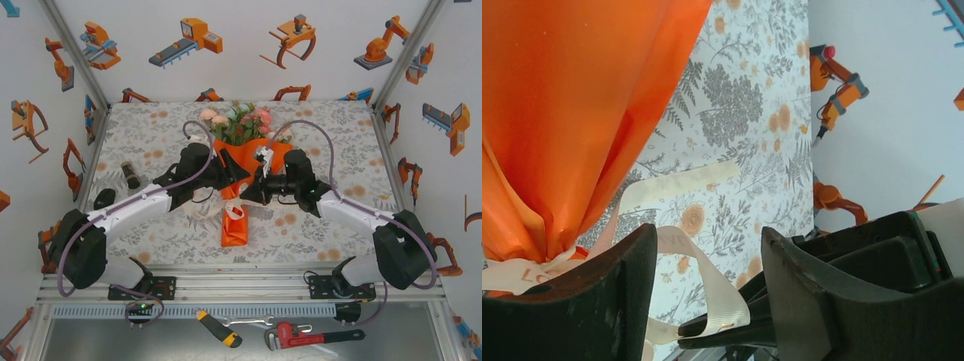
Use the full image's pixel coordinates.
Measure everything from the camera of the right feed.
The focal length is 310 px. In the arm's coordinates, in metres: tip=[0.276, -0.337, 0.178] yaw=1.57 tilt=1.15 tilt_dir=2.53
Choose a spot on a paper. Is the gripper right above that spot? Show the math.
Paper: at (566, 105)
Where the gripper would land: (583, 216)
Gap right in the image ≈ -0.015 m
Gap up in the image ≈ 0.075 m
Image right, in the arm's axes = (cos(yaw), sin(yaw)) = (cos(1.57), sin(1.57)) = (0.001, 1.000)
Image up, in the arm's axes = (-sin(yaw), cos(yaw)) = (-1.000, 0.001)
Move = gap right × image right + gap up × image up = -0.015 × (0.001, 1.000) + 0.075 × (-1.000, 0.001) = (-0.075, -0.015) m
Target = tip + move = (0.276, -0.337) + (-0.075, -0.015) = (0.201, -0.352) m
Length of the move = √((-0.075)² + (-0.015)²) = 0.076 m
Lined up (within 0.02 m)? 0.076 ≥ 0.02, so no
